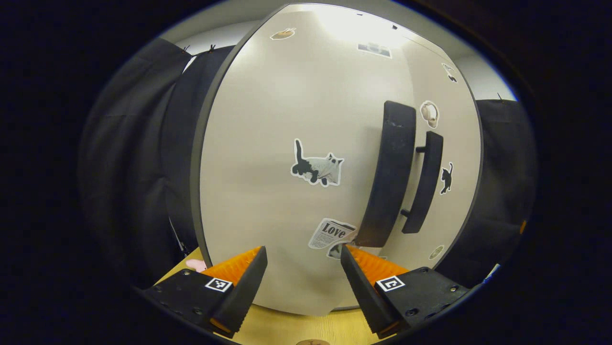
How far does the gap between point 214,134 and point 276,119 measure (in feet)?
0.24

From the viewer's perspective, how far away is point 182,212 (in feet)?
2.22

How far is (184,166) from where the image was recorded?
0.65 m

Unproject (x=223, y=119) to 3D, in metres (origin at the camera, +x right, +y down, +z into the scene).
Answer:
(-0.092, -0.070, 0.144)

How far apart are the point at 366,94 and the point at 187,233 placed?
112.4cm

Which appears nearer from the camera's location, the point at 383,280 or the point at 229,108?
the point at 383,280

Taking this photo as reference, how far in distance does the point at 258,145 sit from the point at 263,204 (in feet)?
0.23

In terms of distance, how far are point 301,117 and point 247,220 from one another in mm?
140

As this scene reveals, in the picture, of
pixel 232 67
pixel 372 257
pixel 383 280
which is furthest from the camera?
pixel 232 67

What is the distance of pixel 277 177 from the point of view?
0.496 ft

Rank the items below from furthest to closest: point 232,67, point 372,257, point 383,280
1. point 232,67
2. point 372,257
3. point 383,280

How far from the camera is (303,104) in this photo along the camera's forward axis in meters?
0.14

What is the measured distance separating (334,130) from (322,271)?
0.666ft

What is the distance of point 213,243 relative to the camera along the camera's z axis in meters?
0.17

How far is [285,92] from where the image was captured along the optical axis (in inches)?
5.39

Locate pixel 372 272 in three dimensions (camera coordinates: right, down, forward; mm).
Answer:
(50, 83, 83)

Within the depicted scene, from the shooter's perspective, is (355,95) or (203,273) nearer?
(203,273)

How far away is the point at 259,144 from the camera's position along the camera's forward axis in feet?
0.48

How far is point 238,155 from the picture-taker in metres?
0.15

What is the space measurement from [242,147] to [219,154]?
0.102ft

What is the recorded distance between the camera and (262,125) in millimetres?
144

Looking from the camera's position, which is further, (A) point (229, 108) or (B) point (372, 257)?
(A) point (229, 108)

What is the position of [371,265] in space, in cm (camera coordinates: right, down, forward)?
(5.3, 8.3, 9.3)
